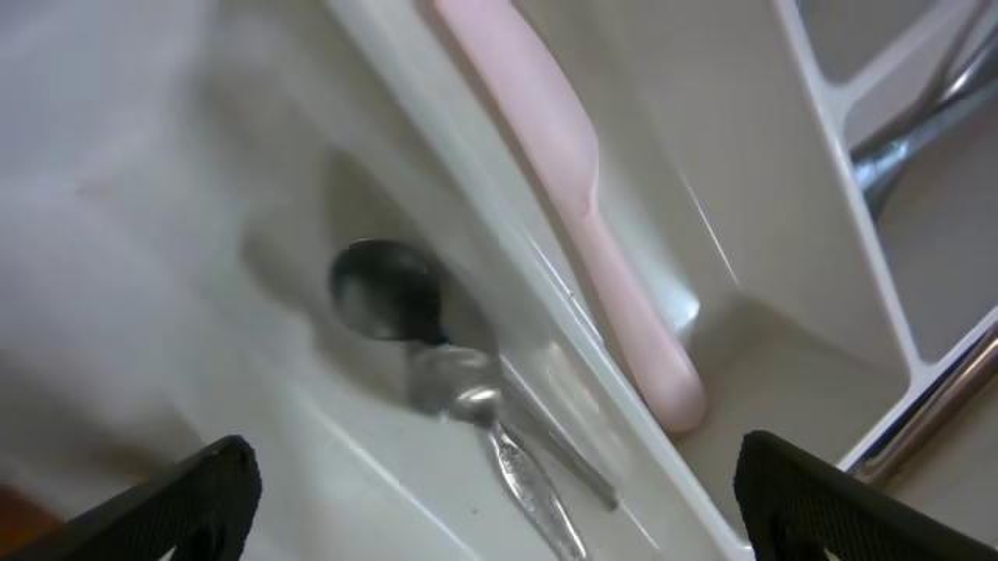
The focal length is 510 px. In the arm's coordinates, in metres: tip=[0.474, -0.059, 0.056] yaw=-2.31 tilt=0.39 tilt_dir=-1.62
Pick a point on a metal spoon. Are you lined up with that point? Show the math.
Metal spoon: pixel (382, 292)
Spot straight below the gripper: (435, 353)
Gap right in the image ~ -0.015 m
Gap up in the image ~ 0.020 m
Image right, in the arm's axes = (cos(yaw), sin(yaw)) = (cos(-2.31), sin(-2.31)) = (-0.674, -0.739)
Image up, in the arm's axes = (-sin(yaw), cos(yaw)) = (0.739, -0.674)
Move = gap right * image right + gap up * image up = -0.015 * (-0.674, -0.739) + 0.020 * (0.739, -0.674) = (0.025, -0.002) m
Target = tip + move = (0.474, -0.059) + (0.025, -0.002) = (0.499, -0.061) m
Distance to move = sqrt(0.025**2 + (-0.002)**2) = 0.025 m
Lined up (within 0.02 m)? 0.025 >= 0.02, so no
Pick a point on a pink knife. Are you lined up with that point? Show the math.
Pink knife: pixel (585, 204)
Spot straight below the gripper: (435, 353)
Gap right in the image ~ 0.048 m
Gap up in the image ~ 0.044 m
Image right, in the arm's axes = (cos(yaw), sin(yaw)) = (cos(-2.31), sin(-2.31)) = (-0.674, -0.739)
Image up, in the arm's axes = (-sin(yaw), cos(yaw)) = (0.739, -0.674)
Move = gap right * image right + gap up * image up = 0.048 * (-0.674, -0.739) + 0.044 * (0.739, -0.674) = (0.000, -0.065) m
Target = tip + move = (0.474, -0.059) + (0.000, -0.065) = (0.474, -0.124) m
Distance to move = sqrt(0.000**2 + (-0.065)**2) = 0.065 m
Lined up (within 0.02 m)? 0.065 >= 0.02, so no
